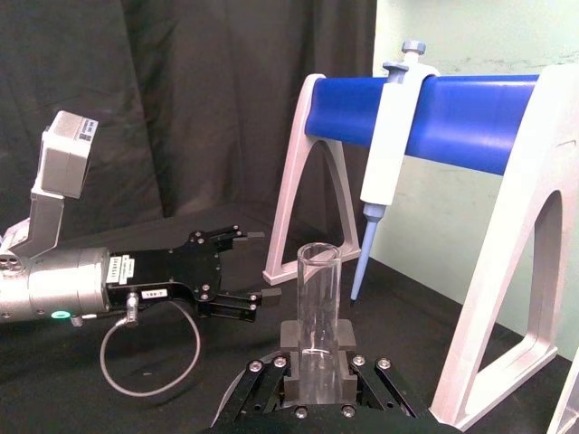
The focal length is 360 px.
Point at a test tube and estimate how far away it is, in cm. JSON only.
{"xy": [312, 392], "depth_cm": 13.9}
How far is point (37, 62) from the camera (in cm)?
55.2
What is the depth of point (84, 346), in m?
0.390
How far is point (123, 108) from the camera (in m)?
0.636
